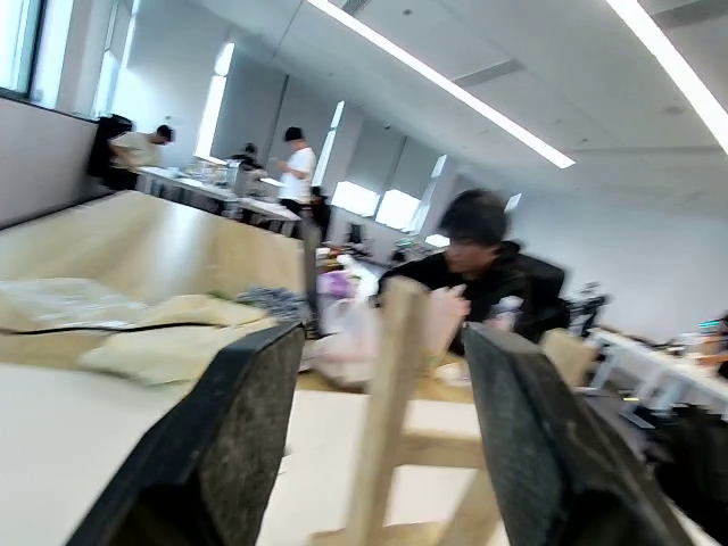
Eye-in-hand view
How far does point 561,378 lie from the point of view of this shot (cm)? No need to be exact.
7
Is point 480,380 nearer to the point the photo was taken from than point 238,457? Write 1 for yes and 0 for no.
0
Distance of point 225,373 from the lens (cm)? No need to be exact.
7
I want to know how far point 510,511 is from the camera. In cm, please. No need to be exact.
7
